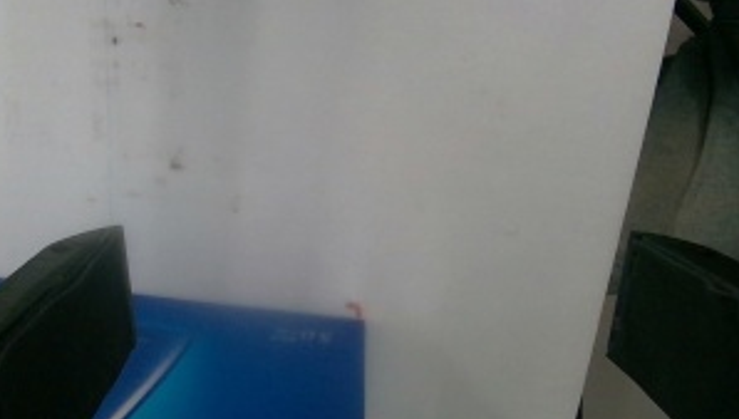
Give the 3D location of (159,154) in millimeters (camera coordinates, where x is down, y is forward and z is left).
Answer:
(-32, 302, 122)

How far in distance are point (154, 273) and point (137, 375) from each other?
91 mm

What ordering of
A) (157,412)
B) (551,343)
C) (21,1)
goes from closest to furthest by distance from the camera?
(157,412)
(21,1)
(551,343)

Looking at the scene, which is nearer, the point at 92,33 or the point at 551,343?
the point at 92,33

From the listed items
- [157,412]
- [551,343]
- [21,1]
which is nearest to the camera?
[157,412]

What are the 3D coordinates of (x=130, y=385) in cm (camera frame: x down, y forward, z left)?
(7.9, 23.1, 10.8)

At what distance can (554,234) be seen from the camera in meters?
0.319

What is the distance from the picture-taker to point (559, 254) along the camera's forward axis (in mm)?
323

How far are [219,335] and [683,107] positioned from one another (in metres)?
0.389

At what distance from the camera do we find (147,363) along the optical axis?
250mm

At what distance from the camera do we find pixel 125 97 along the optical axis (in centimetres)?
29.3

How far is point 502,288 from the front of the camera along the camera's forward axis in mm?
327

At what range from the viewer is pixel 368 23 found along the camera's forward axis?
288mm

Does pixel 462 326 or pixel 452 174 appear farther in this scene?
pixel 462 326

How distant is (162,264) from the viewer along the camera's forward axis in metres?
0.318

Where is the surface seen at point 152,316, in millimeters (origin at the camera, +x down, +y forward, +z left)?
(61, 297, 125)

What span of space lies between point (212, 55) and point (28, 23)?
105 millimetres

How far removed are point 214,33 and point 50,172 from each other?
12.9 cm

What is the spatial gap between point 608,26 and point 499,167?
3.54 inches

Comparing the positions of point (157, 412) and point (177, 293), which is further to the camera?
point (177, 293)

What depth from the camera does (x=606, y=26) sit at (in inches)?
11.50

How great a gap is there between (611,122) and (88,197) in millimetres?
301

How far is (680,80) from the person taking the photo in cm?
45.6
